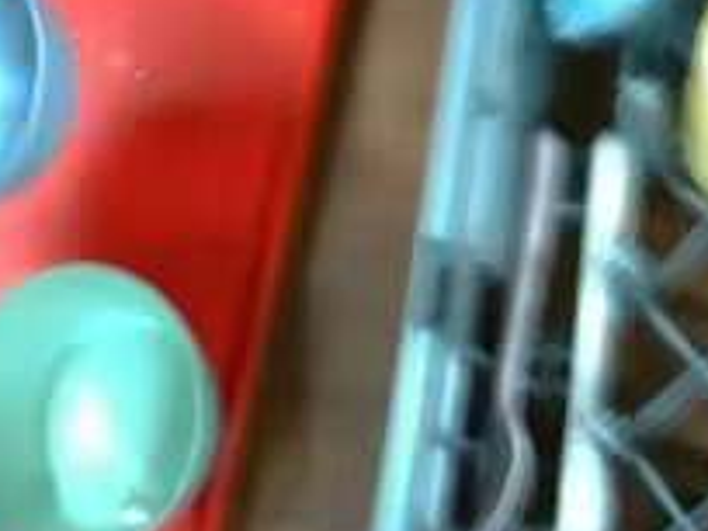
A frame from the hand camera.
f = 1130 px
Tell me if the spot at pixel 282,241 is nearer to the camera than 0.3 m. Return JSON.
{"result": false}
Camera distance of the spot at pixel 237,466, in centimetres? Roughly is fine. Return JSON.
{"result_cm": 46}
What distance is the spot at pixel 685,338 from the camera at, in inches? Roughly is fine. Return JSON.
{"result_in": 16}
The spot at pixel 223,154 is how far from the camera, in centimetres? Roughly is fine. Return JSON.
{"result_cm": 50}
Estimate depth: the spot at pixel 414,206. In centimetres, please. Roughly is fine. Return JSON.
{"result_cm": 47}
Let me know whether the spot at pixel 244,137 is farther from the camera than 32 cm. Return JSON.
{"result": true}
